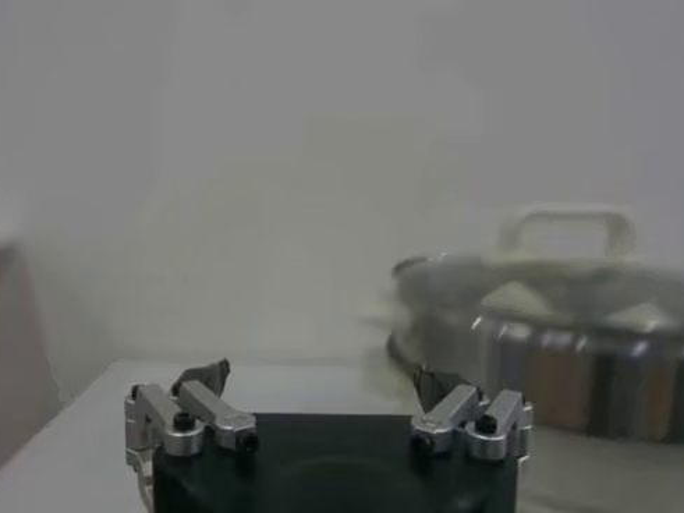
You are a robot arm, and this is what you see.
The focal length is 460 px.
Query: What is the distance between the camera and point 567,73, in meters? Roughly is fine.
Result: 0.72 meters.
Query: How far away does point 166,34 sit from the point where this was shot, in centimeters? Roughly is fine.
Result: 70 centimeters, roughly.
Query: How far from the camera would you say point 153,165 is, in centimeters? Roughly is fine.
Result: Depth: 74 centimeters.
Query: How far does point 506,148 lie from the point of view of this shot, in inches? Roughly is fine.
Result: It's about 29 inches away.
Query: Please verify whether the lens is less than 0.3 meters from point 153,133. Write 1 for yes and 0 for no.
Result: 0
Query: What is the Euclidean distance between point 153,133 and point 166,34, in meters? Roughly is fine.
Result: 0.15 meters or so.
